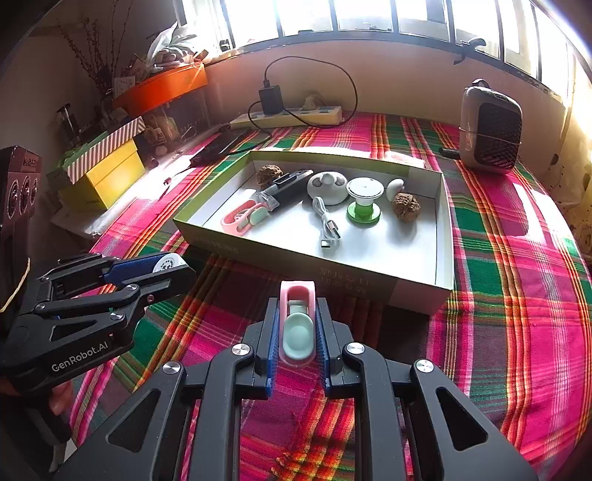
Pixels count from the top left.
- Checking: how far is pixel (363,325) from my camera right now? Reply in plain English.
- Close to 5.8 inches.
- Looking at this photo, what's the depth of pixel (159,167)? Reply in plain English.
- Maybe 17.2 inches.
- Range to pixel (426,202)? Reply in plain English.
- Around 8.5 inches.
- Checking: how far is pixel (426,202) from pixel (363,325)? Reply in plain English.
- It comes to 6.2 inches.
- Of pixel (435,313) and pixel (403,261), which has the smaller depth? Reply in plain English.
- Pretty sure it's pixel (435,313).
